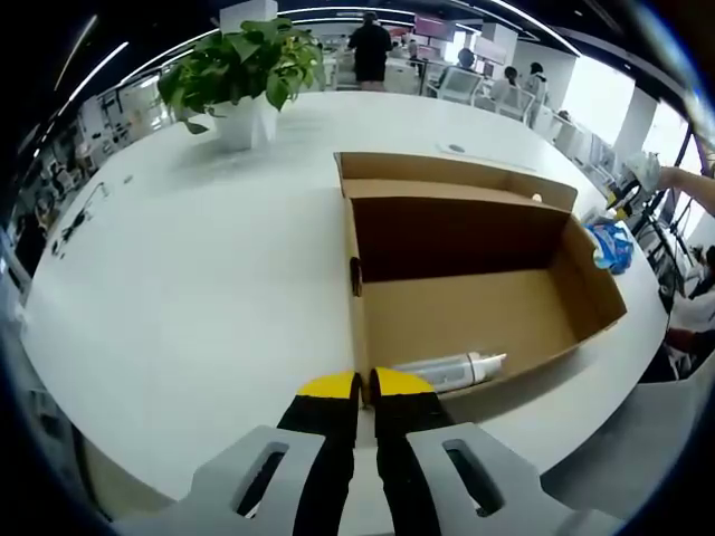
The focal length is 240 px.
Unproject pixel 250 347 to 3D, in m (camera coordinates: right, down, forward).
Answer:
(-0.108, 0.077, 0.193)

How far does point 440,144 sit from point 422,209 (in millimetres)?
390

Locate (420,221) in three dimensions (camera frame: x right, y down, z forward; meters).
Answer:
(0.048, -0.039, 0.204)

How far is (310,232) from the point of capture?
28.3 cm

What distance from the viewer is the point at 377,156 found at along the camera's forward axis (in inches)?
12.17

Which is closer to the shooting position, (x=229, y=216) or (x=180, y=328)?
(x=180, y=328)

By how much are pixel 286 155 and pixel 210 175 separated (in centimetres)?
16.1

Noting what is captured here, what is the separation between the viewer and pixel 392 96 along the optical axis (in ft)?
2.53

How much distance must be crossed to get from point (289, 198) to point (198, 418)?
1.000 feet

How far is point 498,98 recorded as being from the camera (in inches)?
80.19

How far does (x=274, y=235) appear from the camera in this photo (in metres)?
0.28

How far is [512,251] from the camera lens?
0.25 metres

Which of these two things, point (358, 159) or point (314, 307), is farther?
point (358, 159)

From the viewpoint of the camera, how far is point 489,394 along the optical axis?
17.5 centimetres

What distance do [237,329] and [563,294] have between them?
39.9 centimetres

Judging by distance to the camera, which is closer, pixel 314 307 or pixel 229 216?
pixel 314 307

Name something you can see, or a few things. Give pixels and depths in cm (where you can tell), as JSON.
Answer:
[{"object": "brown shoe box", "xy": [480, 307], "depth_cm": 23.0}, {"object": "potted plant", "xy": [240, 69]}, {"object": "white pump bottle", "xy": [453, 370], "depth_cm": 16.3}]

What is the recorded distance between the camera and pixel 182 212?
11.87 inches
